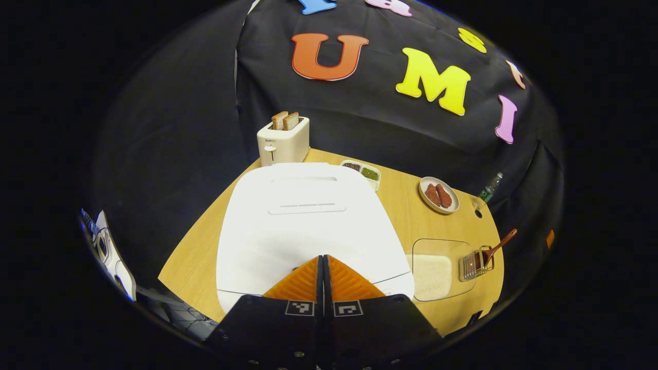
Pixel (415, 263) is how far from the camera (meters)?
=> 0.302 meters
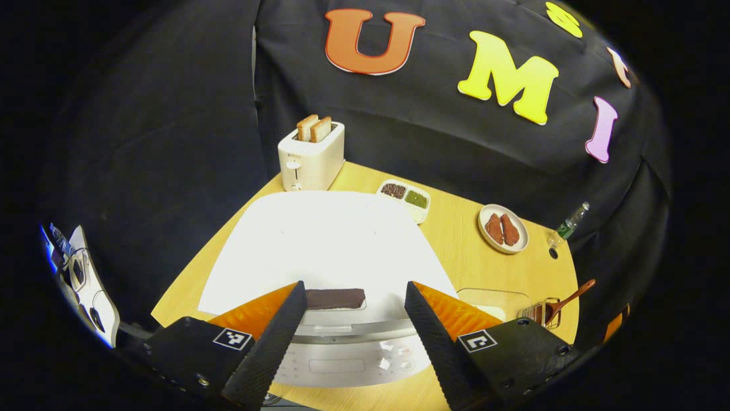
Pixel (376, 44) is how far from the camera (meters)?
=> 0.454 meters
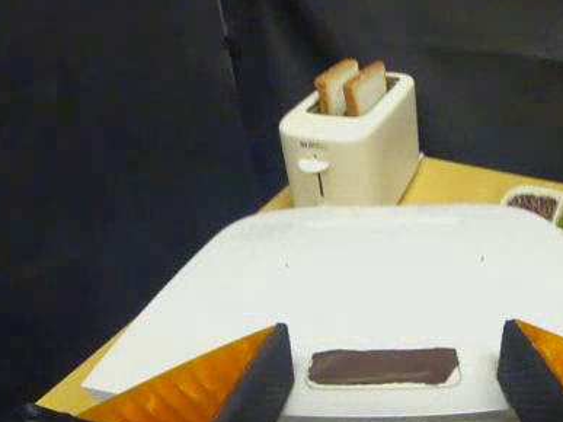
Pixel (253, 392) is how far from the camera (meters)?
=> 0.127 meters
